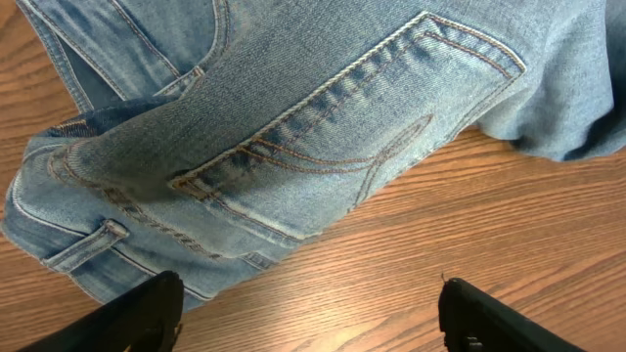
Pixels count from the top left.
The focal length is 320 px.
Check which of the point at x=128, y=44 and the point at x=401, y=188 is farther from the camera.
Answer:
The point at x=401, y=188.
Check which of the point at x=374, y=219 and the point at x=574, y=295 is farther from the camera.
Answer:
The point at x=574, y=295.
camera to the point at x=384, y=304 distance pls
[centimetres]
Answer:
27.3 cm.
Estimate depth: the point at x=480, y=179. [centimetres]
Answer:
27.2 cm.
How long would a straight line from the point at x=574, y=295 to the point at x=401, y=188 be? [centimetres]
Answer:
21.8 cm.
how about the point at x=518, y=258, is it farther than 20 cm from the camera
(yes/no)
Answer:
Yes.
